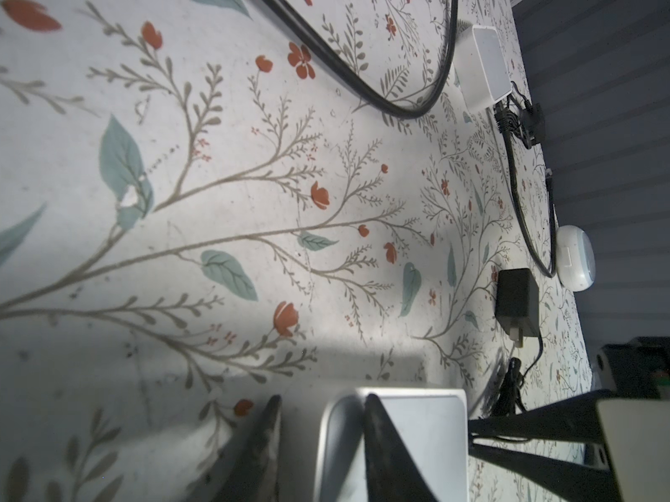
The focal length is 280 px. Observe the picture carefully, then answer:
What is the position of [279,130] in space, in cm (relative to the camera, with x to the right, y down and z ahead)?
(-2.3, -4.7, 11.7)

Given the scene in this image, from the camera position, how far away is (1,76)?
0.202 feet

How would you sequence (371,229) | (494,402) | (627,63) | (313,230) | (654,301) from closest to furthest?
(313,230) → (371,229) → (494,402) → (627,63) → (654,301)

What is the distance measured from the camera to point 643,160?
0.51 metres

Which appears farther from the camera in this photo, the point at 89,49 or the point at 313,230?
the point at 313,230

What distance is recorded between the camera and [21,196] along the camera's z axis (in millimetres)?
61

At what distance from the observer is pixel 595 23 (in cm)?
51.4

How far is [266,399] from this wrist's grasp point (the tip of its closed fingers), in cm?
1.9

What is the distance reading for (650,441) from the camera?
13.0 centimetres

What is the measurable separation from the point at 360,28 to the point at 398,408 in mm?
193

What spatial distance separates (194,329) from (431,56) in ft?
0.89

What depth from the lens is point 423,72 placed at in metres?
0.23

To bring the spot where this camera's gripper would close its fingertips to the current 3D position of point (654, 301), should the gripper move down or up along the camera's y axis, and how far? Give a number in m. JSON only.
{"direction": "down", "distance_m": 0.034}

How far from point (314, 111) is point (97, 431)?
0.13m

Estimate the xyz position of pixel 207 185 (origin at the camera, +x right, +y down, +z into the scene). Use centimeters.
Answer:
(-4.3, -2.0, 9.2)

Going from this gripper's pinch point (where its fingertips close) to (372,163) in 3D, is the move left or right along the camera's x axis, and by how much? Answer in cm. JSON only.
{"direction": "right", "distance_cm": 2.6}

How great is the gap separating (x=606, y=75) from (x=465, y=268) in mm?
556

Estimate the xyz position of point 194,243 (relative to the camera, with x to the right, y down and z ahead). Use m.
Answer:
(-0.044, -0.002, 0.087)

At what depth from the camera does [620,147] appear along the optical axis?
523 millimetres

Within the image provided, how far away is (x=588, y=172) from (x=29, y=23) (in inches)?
29.31

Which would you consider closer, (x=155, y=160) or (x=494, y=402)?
(x=155, y=160)

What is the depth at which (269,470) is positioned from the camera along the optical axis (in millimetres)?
70

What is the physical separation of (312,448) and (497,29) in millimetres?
575

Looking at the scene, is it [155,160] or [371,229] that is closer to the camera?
[155,160]

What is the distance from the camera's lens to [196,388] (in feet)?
0.27

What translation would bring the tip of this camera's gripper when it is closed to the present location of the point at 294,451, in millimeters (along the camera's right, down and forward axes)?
(-8, 9, -4)

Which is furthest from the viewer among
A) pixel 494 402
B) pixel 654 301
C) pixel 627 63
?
pixel 654 301
